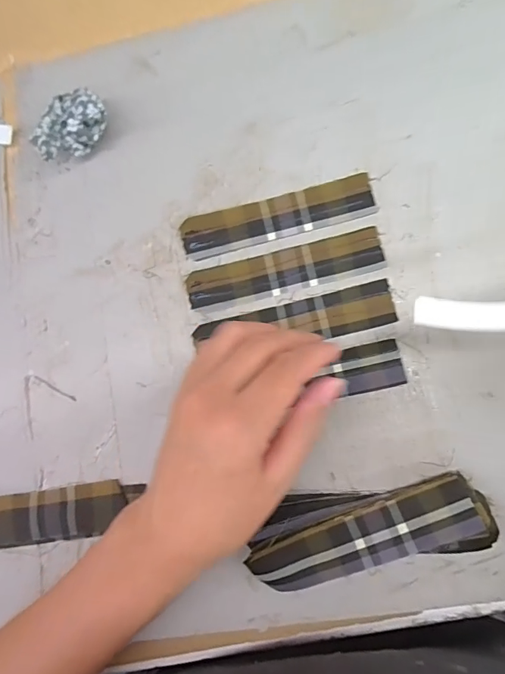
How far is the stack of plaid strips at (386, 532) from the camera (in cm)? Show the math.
Edge pixels: (244, 562), (489, 508)
True span: about 16.0 cm
Span in pixels = sqrt((489 - 244)^2 + (562 - 508)^2) = 251 px
Focal length: about 420 px
Distance = focal length * true span / span in pixels = 420 * 16.0 / 251 = 26.8 cm
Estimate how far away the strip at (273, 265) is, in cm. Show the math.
Edge pixels: (188, 295), (380, 246)
True span: about 14.3 cm
Span in pixels = sqrt((380 - 188)^2 + (295 - 246)^2) = 198 px
Distance = focal length * true span / span in pixels = 420 * 14.3 / 198 = 30.3 cm
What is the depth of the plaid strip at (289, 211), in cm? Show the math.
Edge pixels: (181, 242), (371, 192)
True span: about 14.4 cm
Span in pixels = sqrt((371 - 181)^2 + (242 - 192)^2) = 196 px
Distance = focal length * true span / span in pixels = 420 * 14.4 / 196 = 30.9 cm
